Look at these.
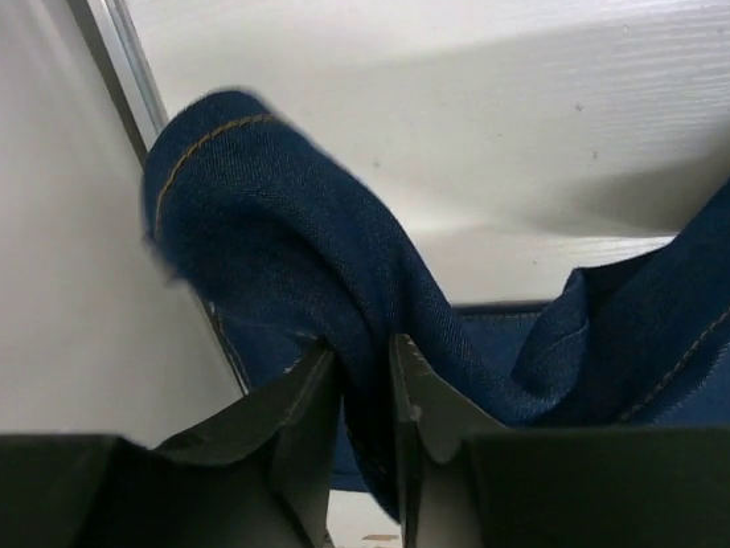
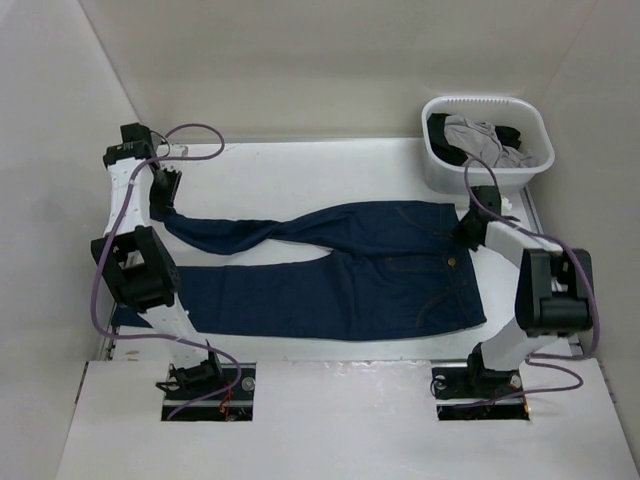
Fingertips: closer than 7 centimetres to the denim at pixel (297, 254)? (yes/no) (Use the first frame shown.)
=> Yes.
